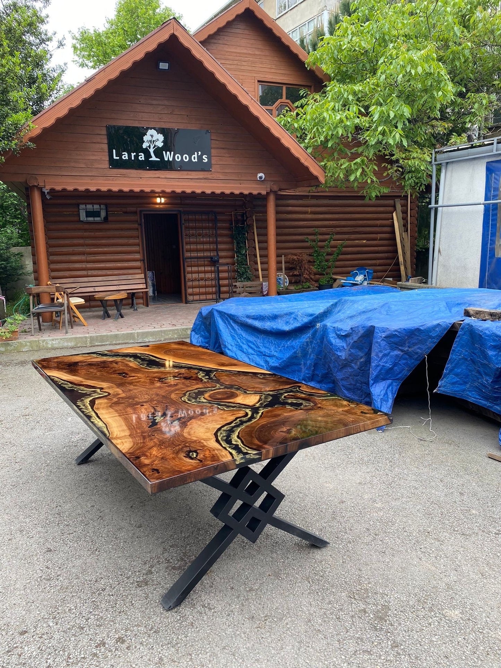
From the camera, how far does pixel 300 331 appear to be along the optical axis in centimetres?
568

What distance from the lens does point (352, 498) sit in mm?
3348

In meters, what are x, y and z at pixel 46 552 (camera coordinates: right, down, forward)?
(-1.11, 1.20, 2.79)

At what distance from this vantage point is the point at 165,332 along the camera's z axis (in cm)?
885

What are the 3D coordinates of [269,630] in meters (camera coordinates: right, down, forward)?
(0.08, 1.26, 2.16)

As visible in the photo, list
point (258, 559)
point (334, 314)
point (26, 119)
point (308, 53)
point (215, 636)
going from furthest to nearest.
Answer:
point (308, 53), point (26, 119), point (334, 314), point (258, 559), point (215, 636)

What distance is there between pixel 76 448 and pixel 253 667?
9.24 ft

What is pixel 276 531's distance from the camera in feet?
9.80

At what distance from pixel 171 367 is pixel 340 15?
16.7 meters

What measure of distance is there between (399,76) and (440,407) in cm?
678

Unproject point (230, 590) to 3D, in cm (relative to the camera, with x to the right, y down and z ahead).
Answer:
(-10, 122, 243)

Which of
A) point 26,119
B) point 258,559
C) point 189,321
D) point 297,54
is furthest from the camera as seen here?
point 297,54

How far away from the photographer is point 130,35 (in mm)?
32062

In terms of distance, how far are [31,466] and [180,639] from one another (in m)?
2.34

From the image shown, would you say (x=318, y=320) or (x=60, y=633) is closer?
(x=60, y=633)

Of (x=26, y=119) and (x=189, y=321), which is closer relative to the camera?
(x=26, y=119)

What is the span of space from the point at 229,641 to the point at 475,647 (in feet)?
3.27

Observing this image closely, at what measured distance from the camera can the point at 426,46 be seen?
9.88m

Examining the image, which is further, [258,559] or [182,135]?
[182,135]

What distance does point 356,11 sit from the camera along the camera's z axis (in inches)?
443

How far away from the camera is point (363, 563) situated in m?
2.63

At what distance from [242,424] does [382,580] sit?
1.04 m

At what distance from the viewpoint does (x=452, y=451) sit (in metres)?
4.07
